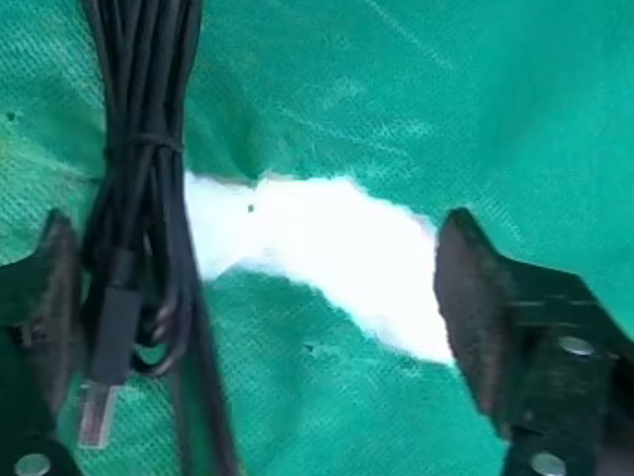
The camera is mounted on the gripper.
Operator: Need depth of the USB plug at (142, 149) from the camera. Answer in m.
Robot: Roughly 0.154 m
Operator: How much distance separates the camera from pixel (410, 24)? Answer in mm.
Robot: Roughly 189 mm
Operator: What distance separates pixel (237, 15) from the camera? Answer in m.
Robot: Roughly 0.172 m
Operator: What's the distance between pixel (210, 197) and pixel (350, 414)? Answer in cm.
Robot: Roughly 5.7 cm
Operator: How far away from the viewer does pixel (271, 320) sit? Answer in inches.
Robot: Roughly 6.8 in
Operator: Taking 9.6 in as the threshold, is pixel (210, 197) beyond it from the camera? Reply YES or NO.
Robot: NO
